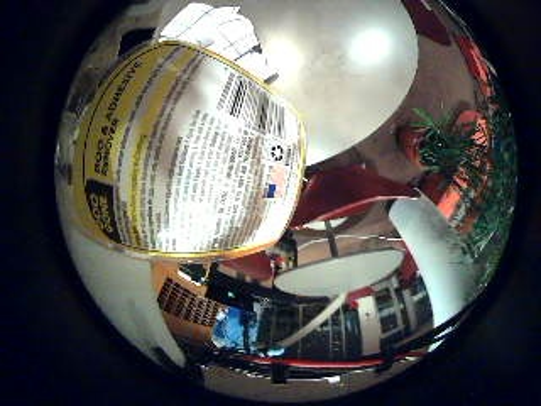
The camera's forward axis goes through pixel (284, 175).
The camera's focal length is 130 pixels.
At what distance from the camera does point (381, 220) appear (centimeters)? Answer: 180.1
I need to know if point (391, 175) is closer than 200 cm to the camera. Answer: yes
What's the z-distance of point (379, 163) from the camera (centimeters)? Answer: 108.0
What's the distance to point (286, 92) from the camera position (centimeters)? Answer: 22.1
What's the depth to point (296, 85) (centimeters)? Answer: 21.4
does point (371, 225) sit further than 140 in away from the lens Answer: no
